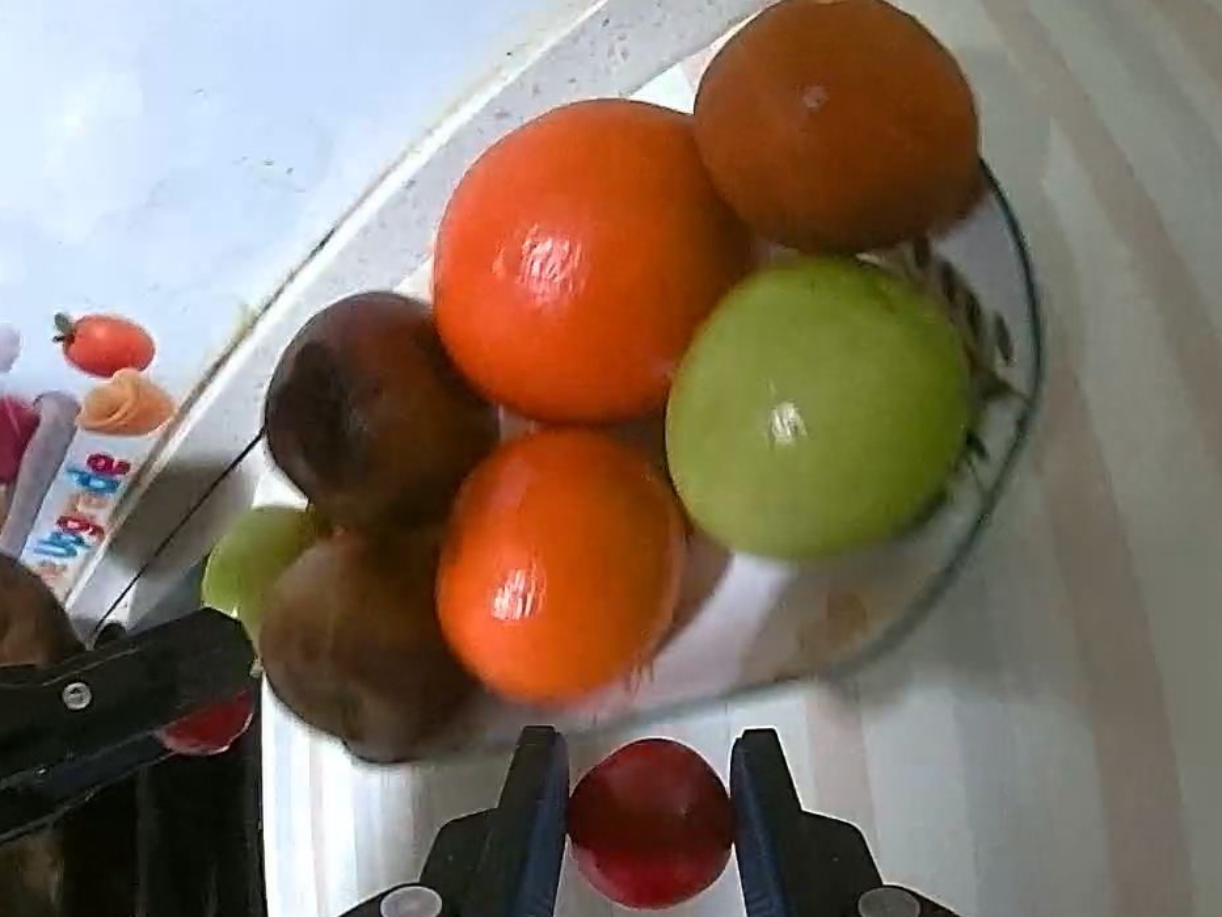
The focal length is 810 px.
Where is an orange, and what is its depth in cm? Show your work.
Location: (557, 560)
Edge pixels: (443, 544), (682, 592)
Span in pixels = √((682 - 443)² + (592 - 544)²) = 244 px
Physical span ≈ 5.0 cm
Distance from the camera = focal length · physical span / span in pixels = 810 · 5.0 / 244 = 16.6 cm
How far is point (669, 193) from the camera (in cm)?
14.2
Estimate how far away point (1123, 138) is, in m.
0.15
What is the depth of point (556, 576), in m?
0.15
